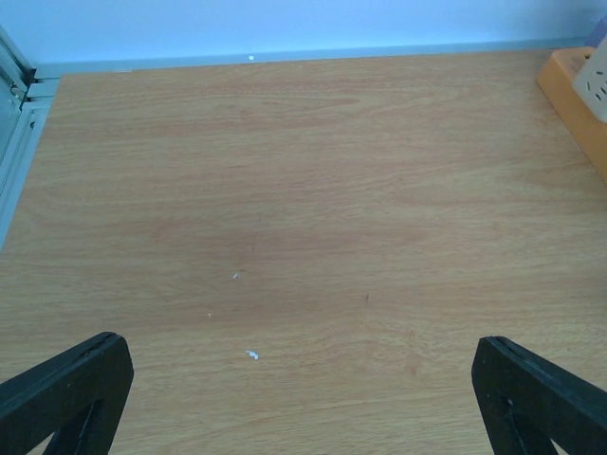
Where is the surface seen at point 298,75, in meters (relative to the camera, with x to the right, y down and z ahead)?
(-0.002, -0.159, 0.393)

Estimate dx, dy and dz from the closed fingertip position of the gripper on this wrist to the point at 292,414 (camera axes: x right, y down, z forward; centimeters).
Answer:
(-0.6, 8.9, 14.2)

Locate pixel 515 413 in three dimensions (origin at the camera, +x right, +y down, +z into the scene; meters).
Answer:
(0.047, 0.041, 0.080)

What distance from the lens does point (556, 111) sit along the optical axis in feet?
1.21

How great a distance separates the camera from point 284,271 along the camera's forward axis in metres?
0.29

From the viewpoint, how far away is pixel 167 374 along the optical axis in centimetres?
24.9

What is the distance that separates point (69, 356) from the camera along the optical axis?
0.08m

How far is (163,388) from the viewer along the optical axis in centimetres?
24.5

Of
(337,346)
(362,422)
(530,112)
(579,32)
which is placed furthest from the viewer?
(579,32)

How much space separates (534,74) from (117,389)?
0.47 m

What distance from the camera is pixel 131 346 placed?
0.26 m

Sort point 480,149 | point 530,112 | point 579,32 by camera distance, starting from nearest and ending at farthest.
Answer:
point 480,149 → point 530,112 → point 579,32

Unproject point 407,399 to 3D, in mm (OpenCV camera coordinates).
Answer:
(70, 115, 242)

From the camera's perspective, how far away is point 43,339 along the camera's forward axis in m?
0.26

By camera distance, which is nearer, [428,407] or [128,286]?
[428,407]

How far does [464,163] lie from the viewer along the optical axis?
337 millimetres

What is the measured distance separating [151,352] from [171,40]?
13.20 inches

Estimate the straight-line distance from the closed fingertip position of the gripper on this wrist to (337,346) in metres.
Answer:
0.17

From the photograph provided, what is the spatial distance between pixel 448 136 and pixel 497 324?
0.585ft

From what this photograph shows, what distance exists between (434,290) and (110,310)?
241mm

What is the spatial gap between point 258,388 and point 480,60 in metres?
0.40

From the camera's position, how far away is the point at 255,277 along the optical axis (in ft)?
0.93

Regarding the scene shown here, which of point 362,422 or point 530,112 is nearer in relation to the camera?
point 362,422

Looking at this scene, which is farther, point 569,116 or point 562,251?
point 569,116

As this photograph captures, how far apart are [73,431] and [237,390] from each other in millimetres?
177

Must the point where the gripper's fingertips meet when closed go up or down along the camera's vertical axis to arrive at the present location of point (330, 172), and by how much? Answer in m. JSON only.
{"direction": "up", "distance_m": 0.081}

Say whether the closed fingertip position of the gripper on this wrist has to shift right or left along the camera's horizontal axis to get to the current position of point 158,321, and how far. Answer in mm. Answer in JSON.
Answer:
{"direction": "left", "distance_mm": 103}
